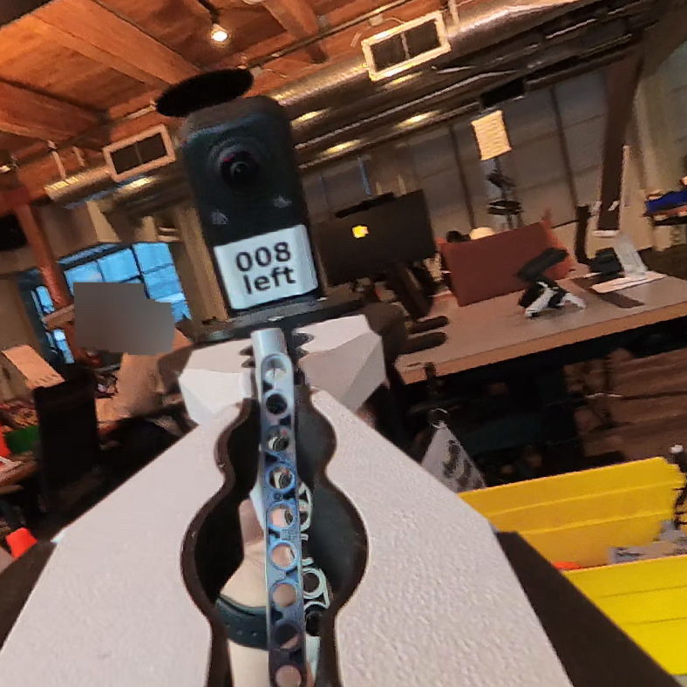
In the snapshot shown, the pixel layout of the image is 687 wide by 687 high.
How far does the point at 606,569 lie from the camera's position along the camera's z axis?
1.639 feet

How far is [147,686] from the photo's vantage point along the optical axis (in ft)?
0.22

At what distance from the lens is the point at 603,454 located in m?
2.92

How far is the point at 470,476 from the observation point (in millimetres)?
1797

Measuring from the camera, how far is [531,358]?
1.77m

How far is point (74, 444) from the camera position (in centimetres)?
255.4

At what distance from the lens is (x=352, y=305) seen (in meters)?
0.28

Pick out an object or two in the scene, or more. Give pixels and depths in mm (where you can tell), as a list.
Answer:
- yellow bin [643,530]
- holed beam [283,566]: 138 mm

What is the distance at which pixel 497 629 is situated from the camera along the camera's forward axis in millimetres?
78
